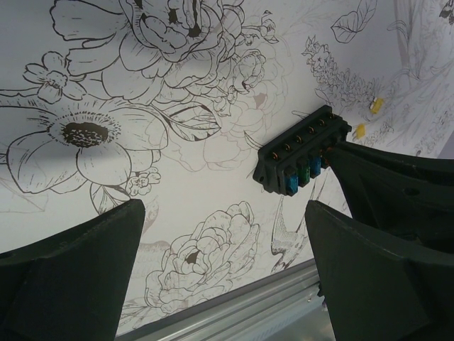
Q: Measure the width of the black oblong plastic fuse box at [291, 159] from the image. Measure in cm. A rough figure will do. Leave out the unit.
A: 5
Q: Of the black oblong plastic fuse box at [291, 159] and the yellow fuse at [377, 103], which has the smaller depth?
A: black oblong plastic fuse box
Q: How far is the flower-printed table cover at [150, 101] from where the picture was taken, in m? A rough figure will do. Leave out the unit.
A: 0.17
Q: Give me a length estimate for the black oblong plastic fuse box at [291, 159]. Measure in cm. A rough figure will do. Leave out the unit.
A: 10
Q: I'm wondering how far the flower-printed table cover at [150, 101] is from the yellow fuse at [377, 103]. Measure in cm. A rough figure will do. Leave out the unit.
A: 30
